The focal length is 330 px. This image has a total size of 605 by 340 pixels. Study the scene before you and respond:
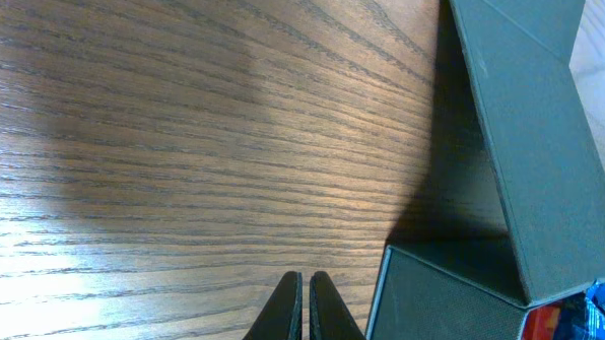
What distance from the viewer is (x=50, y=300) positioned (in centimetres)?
11.4

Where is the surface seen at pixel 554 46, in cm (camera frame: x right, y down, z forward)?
(21.0, -10.3, 27.0)

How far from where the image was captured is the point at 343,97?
16.8cm

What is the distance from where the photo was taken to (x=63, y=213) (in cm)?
11.1

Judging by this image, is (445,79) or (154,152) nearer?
(154,152)

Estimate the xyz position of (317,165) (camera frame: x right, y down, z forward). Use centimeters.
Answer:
(0.7, -0.2, 16.7)

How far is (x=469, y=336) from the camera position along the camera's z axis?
16.1 cm

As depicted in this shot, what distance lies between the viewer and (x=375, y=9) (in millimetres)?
170

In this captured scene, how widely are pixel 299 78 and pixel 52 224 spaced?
0.11 meters

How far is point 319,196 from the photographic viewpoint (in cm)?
17.1

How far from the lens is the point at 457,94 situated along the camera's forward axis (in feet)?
0.72

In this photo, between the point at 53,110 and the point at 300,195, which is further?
the point at 300,195

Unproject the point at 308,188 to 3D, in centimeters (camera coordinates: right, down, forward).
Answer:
(0.3, 0.9, 16.6)

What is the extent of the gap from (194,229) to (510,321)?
0.15 metres

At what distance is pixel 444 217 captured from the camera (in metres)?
0.24

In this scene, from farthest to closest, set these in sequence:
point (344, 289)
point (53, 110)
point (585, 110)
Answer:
1. point (585, 110)
2. point (344, 289)
3. point (53, 110)

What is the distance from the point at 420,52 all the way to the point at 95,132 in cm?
17.2

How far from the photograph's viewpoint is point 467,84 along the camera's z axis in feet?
0.74

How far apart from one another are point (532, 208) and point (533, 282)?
0.04m

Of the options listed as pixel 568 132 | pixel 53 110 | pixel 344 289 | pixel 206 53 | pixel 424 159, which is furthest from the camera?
pixel 568 132

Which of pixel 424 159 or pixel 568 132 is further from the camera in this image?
pixel 568 132

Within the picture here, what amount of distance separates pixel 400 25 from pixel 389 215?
0.11 m
